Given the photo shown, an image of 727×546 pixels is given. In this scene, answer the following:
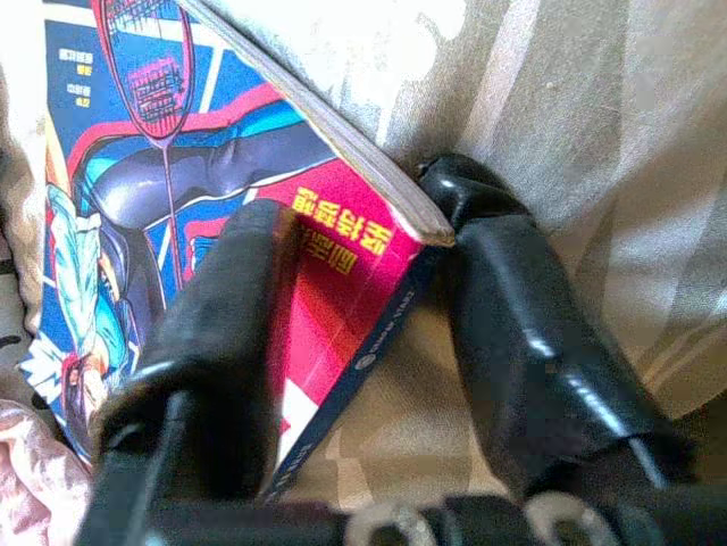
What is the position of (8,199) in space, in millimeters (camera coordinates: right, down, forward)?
(-174, -34, 223)

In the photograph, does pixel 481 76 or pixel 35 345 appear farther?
pixel 35 345

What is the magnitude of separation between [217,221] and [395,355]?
0.058m

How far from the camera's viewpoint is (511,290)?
0.074m

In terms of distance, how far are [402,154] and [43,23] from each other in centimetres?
14.5

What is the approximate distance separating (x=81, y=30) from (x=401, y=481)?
170 mm

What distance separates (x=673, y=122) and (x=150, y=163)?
0.433ft

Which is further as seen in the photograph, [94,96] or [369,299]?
[94,96]

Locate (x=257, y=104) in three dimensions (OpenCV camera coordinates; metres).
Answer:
(-0.024, -0.038, 0.105)

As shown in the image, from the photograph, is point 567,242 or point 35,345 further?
point 35,345

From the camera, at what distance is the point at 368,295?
9.1 cm

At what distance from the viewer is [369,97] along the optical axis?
0.099m

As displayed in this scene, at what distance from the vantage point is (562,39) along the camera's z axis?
79 millimetres

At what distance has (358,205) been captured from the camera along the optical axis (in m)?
0.095

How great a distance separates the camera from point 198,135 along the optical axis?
0.120 m

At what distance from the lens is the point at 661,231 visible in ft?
0.285

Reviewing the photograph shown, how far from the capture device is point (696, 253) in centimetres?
8.8

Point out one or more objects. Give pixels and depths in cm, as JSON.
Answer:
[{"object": "grey floral bedsheet", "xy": [592, 102], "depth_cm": 8.0}, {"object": "glossy illustrated paperback book", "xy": [172, 205], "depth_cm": 13.3}]
